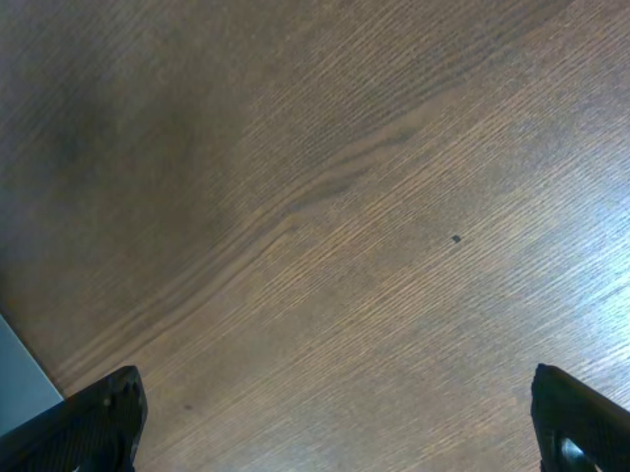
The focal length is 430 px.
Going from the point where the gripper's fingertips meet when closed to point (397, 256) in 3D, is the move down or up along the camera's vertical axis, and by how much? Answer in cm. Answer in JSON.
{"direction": "up", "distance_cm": 2.1}

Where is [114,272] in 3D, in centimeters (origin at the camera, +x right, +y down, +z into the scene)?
(-14.9, 2.7, 32.3)

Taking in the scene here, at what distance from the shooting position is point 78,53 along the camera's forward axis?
306 mm

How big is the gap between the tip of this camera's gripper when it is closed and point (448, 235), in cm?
19.2

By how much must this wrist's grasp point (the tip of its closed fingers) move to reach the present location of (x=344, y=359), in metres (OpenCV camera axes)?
(0.018, 0.051, 0.197)

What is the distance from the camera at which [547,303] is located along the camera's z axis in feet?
0.84

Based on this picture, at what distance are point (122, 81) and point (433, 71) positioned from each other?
0.695ft

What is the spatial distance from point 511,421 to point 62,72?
39.4cm

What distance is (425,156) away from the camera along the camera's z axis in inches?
10.32

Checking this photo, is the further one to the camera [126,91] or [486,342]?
[126,91]

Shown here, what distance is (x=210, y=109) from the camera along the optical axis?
0.29 m

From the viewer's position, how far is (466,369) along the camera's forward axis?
0.899 feet

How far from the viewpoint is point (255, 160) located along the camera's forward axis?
0.29 m

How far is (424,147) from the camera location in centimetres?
26.2

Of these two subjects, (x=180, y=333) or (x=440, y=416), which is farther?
(x=180, y=333)

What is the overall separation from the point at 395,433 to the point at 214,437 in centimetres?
13.6

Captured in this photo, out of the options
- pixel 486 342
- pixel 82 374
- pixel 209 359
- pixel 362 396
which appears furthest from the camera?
pixel 82 374

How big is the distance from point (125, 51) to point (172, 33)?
0.04 metres

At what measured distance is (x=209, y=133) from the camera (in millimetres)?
292

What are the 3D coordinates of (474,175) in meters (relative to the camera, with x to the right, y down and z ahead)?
(0.098, -0.037, 0.257)

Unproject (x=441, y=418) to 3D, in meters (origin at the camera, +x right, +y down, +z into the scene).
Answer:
(0.085, 0.123, 0.282)

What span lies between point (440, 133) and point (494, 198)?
0.171 ft

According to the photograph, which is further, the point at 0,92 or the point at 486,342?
the point at 0,92

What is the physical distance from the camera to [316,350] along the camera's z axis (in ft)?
0.97

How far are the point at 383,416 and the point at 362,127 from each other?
0.639 feet

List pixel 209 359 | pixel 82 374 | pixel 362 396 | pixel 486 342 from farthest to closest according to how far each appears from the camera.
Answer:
pixel 82 374 > pixel 209 359 > pixel 362 396 > pixel 486 342

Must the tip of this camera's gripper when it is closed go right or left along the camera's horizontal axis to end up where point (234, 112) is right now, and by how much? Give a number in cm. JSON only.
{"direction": "left", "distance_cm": 5.7}
